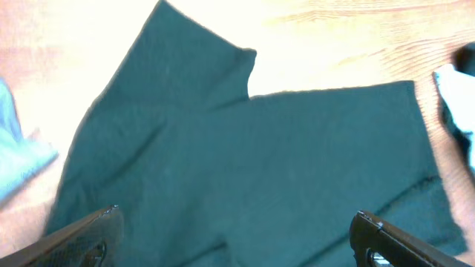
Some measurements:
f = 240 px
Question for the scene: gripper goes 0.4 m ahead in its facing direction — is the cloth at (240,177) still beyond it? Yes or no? no
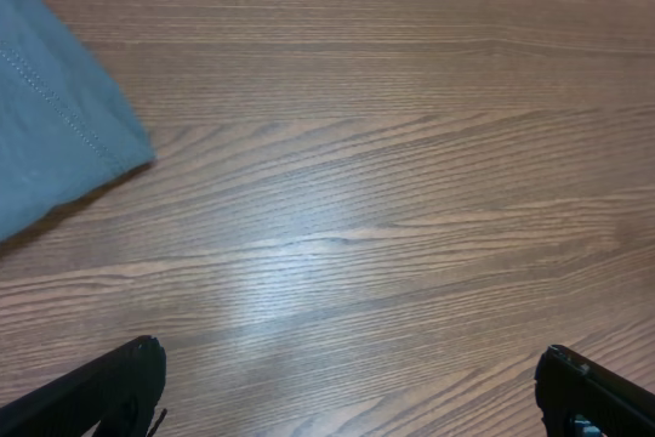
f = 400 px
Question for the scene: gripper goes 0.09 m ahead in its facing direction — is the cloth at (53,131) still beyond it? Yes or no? yes
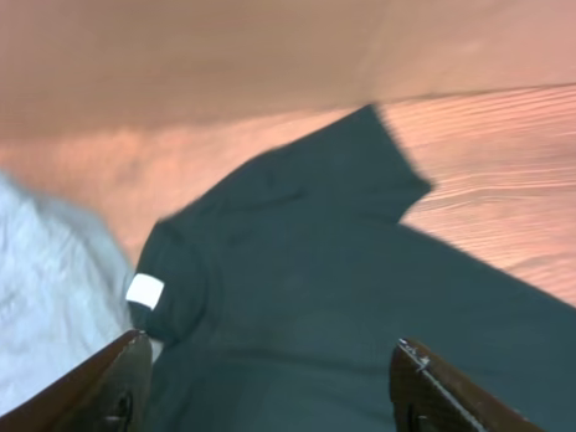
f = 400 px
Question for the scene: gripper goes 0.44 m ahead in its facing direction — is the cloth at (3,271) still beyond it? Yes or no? no
